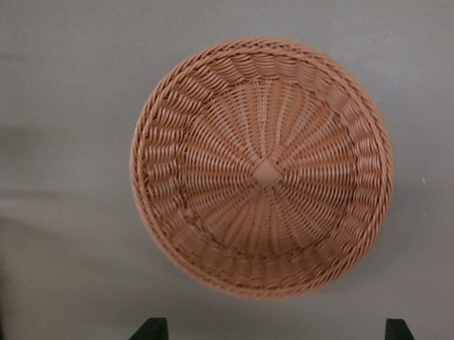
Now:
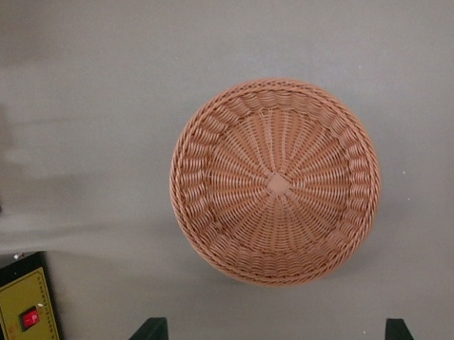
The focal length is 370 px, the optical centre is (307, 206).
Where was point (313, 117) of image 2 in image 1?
[321, 96]
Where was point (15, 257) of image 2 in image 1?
out of view
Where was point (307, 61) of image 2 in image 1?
[324, 23]
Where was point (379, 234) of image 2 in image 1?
[381, 250]
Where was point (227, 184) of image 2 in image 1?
[204, 165]
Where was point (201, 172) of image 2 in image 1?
[174, 146]
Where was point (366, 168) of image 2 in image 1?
[378, 170]
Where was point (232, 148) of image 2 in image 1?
[216, 122]
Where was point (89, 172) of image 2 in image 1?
[41, 127]
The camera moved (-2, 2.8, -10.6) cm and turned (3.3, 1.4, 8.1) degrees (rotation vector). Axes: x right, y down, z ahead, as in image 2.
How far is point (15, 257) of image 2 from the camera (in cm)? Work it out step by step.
In image 1: out of view, so can't triangulate
Estimated depth: about 54.8 cm
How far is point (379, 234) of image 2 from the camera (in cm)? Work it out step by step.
In image 1: (381, 250)
Lens distortion: small
Without the rotation = (381, 250) rotated by (-3.3, -1.4, -8.1) degrees = (379, 261)
Disparity in y = 261 - 234 = 27 px
Pixels from centre = 261 - 206 = 55 px
Depth = (focal length * move down - pixels from centre * move ahead) / disparity = (370 * 2.8 - 55 * (-10.6)) / 27 = (1036 - (-583)) / 27 = 1619 / 27 = 60.0 cm
